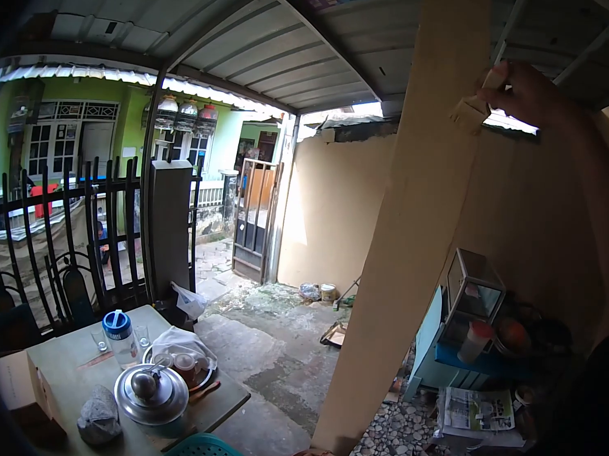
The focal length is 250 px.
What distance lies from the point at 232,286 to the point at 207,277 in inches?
25.18

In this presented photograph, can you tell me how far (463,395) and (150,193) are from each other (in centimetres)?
267.8

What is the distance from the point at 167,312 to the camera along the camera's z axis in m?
1.805

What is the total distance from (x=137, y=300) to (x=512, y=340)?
283.7 centimetres

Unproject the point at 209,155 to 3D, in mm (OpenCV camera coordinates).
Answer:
(-2565, -1871, 6137)

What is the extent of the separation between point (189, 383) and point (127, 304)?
1.254 meters

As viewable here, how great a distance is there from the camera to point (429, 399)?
1614 mm

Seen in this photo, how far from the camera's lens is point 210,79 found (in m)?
1.850

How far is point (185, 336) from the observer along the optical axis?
3.213ft

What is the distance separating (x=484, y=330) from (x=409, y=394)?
2.886 ft

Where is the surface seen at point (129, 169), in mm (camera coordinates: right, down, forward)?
(-1235, -389, 1398)

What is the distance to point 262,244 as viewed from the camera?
401.2 centimetres

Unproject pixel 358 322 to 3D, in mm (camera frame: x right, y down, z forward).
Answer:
(100, 187, 461)

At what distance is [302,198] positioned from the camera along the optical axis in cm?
336.7

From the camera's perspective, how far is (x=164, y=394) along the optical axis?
560 millimetres

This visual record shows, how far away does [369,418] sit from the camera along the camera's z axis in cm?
50.7

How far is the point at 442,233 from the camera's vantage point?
1.216ft
